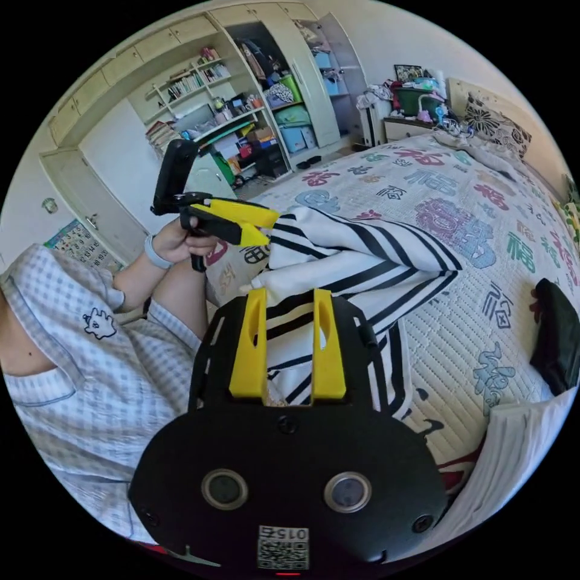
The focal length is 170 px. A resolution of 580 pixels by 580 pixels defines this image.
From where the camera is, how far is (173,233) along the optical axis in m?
0.19

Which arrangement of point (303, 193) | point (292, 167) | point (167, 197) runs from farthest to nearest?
point (292, 167) → point (303, 193) → point (167, 197)

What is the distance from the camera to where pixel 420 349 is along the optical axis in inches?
6.24

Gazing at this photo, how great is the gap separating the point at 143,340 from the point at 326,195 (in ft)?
1.86

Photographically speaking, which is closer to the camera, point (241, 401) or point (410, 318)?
point (241, 401)

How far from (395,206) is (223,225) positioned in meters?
0.33

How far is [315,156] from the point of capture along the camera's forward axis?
1.70 metres

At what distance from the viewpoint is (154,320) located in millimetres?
378

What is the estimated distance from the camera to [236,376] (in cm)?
6.3

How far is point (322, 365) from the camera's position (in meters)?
0.07

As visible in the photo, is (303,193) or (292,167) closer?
(303,193)

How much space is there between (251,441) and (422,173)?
0.62 metres

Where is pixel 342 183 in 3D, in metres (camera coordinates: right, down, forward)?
(0.146, -0.300, 0.400)

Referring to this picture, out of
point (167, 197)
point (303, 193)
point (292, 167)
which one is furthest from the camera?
point (292, 167)

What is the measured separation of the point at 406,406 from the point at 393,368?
4.8 cm

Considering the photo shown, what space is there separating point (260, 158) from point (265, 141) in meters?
0.28

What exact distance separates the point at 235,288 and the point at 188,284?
0.22 metres

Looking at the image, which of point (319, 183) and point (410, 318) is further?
point (319, 183)

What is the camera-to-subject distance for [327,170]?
0.48m

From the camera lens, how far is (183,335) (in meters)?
0.40

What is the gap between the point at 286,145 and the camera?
162.0 centimetres

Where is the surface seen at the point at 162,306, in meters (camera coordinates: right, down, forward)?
(-0.352, 0.037, 0.392)

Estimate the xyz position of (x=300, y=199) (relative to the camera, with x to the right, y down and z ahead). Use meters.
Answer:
(0.030, -0.251, 0.415)
